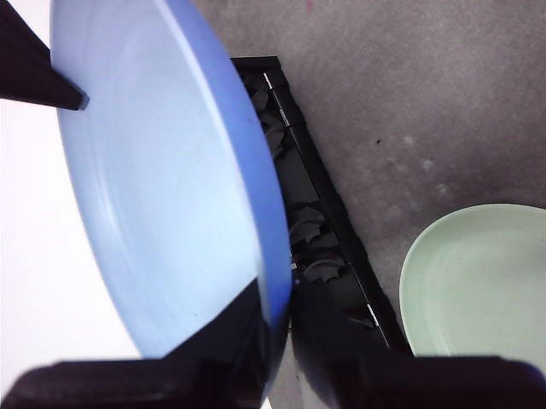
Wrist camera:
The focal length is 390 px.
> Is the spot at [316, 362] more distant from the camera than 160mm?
No
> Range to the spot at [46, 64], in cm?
17.4cm
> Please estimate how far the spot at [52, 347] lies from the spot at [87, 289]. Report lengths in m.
0.100m
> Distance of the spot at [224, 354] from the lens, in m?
0.080m
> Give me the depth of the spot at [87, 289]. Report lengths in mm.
666mm
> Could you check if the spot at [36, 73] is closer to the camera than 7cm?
No
